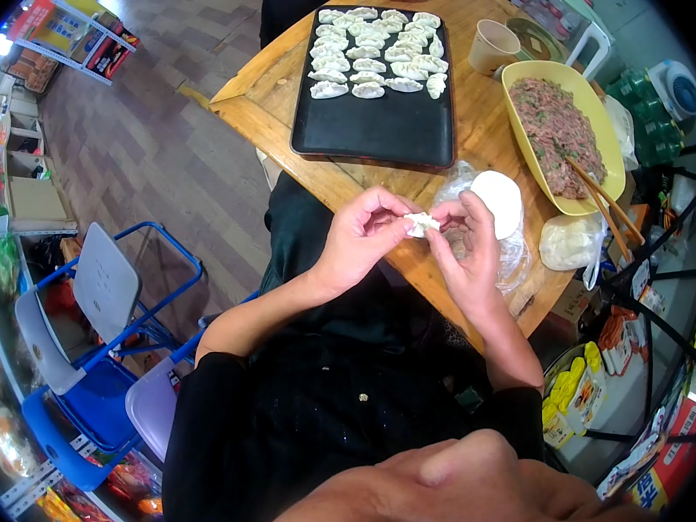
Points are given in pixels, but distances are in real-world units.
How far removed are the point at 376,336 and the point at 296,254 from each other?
0.179m

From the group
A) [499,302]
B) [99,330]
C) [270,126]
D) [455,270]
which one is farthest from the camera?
[99,330]

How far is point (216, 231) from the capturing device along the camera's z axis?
3.364 ft

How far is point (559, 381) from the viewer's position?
0.614 metres

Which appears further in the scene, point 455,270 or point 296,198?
point 296,198

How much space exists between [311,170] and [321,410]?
0.304 meters

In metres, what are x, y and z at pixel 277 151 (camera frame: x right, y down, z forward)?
(-0.102, -0.161, 0.360)

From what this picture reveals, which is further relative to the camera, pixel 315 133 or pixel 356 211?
pixel 315 133

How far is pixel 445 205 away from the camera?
0.830 feet

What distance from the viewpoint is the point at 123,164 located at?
1.011 metres

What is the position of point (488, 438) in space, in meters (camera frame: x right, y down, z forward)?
(0.046, 0.056, 0.062)

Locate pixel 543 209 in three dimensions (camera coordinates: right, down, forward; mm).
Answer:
(319, -85, 344)

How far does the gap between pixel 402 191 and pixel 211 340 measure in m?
0.343

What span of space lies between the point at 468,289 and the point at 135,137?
1.687 metres

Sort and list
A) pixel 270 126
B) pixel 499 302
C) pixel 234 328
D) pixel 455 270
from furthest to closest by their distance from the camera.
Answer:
pixel 270 126 > pixel 234 328 > pixel 499 302 > pixel 455 270

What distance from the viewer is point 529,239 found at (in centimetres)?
34.9

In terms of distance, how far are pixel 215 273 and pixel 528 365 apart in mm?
1116

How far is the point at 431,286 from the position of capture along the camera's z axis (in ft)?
1.197

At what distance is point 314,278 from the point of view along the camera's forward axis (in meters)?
0.282

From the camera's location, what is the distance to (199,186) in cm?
103.0

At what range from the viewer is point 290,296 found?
0.971ft

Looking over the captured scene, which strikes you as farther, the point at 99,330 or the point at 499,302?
the point at 99,330

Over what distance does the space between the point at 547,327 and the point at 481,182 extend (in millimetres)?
826
